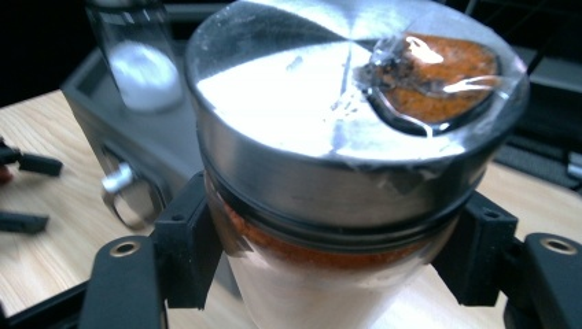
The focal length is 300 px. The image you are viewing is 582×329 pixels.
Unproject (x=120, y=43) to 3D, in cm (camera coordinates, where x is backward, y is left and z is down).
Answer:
(-26.6, 15.3, -10.9)

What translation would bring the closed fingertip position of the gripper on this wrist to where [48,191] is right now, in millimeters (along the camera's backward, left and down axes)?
(-253, 307, 27)

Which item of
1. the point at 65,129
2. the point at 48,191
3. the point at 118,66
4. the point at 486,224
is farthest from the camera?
the point at 65,129

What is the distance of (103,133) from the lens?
269 millimetres

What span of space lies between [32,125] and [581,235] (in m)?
0.795

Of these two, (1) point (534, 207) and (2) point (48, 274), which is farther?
(1) point (534, 207)

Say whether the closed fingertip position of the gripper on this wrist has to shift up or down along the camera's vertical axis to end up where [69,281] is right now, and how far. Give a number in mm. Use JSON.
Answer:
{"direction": "down", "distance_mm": 108}

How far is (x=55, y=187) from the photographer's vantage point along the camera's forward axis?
0.371 metres

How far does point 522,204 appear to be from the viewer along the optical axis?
41.7 cm

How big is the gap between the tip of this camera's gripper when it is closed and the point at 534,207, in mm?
455

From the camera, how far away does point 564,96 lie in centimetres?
125.7

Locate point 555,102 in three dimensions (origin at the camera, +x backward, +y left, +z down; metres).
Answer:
(-1.206, -1.078, -0.254)

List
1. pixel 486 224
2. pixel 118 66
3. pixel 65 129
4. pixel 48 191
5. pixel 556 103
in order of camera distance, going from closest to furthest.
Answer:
pixel 486 224 → pixel 118 66 → pixel 48 191 → pixel 65 129 → pixel 556 103

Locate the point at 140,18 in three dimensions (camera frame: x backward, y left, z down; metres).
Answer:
(-0.263, 0.133, -0.130)

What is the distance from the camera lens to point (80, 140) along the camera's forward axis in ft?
1.450

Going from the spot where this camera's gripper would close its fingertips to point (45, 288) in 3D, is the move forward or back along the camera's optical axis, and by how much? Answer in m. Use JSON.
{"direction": "forward", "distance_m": 0.168}

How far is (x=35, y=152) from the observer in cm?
41.4

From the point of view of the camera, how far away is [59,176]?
0.385 m

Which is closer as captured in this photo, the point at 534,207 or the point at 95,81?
the point at 95,81

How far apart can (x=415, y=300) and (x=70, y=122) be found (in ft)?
1.786

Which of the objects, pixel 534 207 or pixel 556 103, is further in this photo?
pixel 556 103

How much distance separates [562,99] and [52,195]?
1.688 m

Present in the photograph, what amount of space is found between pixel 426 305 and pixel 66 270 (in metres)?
0.354

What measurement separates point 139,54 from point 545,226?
523 mm

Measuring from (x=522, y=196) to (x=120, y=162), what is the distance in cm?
51.9

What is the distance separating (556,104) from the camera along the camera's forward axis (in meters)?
1.183

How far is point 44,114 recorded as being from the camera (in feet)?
1.592
